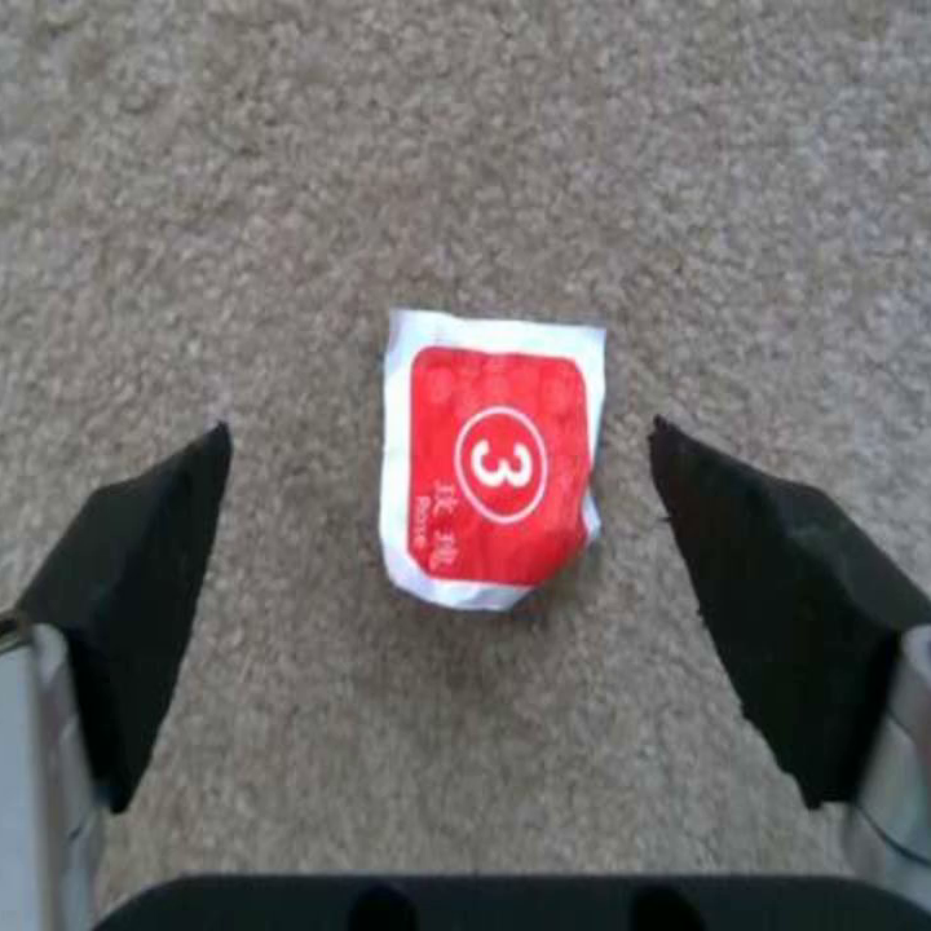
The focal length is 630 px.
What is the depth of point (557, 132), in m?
0.143
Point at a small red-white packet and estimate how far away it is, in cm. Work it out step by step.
Position in the image: (494, 402)
Edges: (385, 457), (592, 465)
Apparent size = sqrt((592 - 385)**2 + (465 - 457)**2) = 207 px
Physical size ~ 4.4 cm
Depth = focal length * physical size / apparent size = 630 * 4.4 / 207 = 13.4 cm
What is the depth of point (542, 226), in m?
0.142
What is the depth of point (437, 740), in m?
0.142
